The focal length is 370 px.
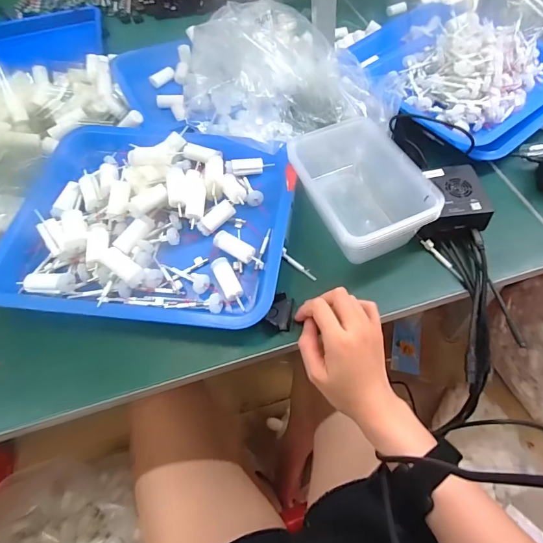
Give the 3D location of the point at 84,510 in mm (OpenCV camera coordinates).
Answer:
(-302, 382, 680)

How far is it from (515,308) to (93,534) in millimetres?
985

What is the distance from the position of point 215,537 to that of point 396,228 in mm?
420

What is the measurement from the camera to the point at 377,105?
0.48 meters

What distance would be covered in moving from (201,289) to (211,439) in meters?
0.33

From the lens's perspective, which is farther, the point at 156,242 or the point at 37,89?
the point at 37,89

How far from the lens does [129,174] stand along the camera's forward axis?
1.448ft

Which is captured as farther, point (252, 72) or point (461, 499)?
point (252, 72)

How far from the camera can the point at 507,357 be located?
0.91 meters

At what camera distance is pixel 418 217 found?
0.37m

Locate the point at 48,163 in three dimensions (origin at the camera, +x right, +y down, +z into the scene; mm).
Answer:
(-291, -146, 488)

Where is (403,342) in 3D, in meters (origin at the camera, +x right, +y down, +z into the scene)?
(0.370, 0.188, 1.017)

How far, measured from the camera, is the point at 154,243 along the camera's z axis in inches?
17.48

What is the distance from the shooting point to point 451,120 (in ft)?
1.48

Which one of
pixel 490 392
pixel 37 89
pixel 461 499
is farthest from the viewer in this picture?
pixel 490 392

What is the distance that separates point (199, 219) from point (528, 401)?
947mm

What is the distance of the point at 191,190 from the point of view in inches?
17.54

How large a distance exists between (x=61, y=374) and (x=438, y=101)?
574 millimetres

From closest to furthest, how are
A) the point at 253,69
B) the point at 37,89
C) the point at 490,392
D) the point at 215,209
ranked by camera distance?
1. the point at 215,209
2. the point at 253,69
3. the point at 37,89
4. the point at 490,392

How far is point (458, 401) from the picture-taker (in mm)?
942

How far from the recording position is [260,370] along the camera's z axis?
3.439ft

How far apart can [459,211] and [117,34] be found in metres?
0.77
